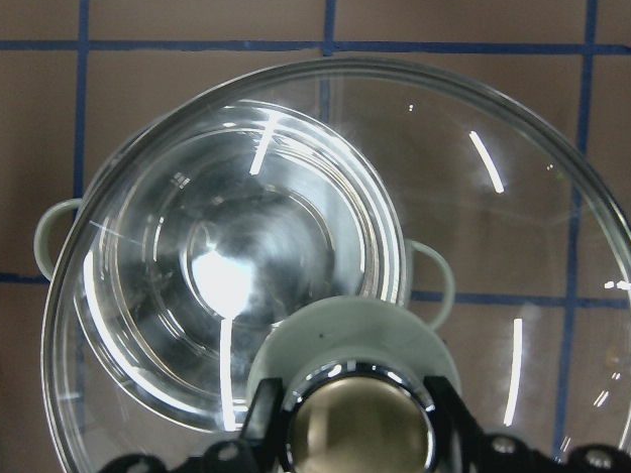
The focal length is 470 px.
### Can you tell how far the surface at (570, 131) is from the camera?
Approximately 43.3 centimetres

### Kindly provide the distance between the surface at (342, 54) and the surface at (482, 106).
Approximately 27.9 centimetres

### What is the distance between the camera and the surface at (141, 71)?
Approximately 45.9 centimetres

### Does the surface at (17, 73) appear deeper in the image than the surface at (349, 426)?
Yep

